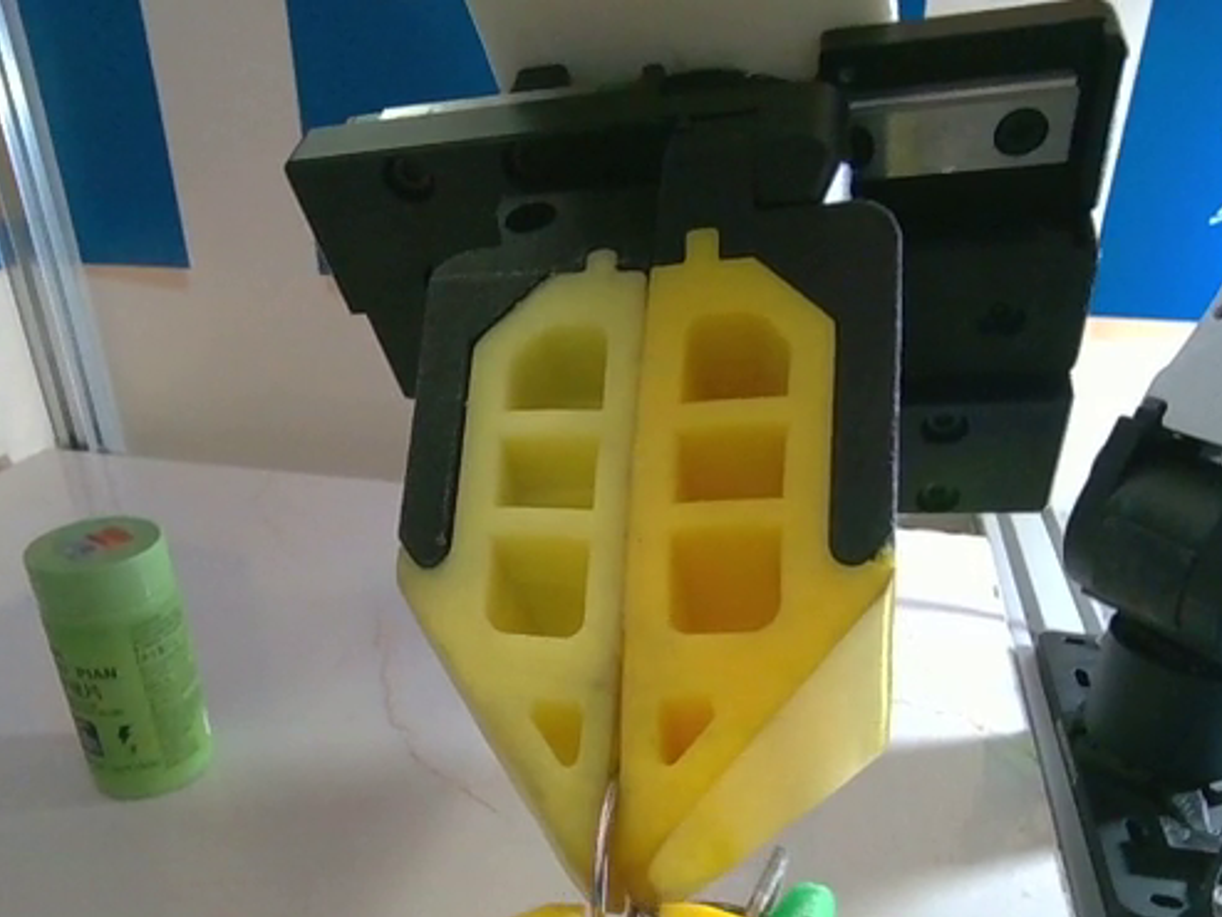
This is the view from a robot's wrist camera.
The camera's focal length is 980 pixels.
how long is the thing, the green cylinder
4.6 in
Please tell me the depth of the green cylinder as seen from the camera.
14.5 in
